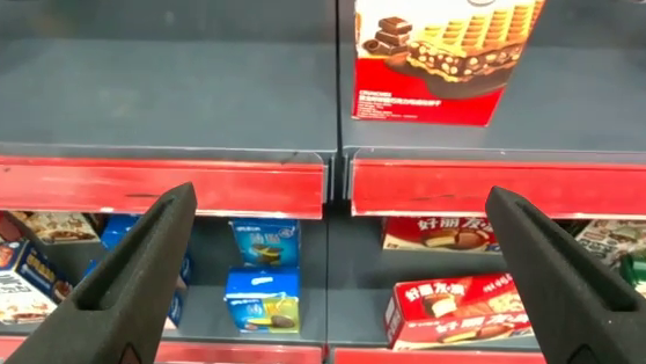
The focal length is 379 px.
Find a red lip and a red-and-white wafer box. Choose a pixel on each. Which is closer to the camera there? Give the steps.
Red lip: pixel (133, 180), depth ≈ 25.8 cm
Red-and-white wafer box: pixel (440, 58), depth ≈ 21.9 cm
Depths: 21.9 < 25.8
Closer to the camera: red-and-white wafer box
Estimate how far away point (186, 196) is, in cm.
11.2
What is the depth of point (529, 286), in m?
0.100
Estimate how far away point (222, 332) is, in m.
0.583
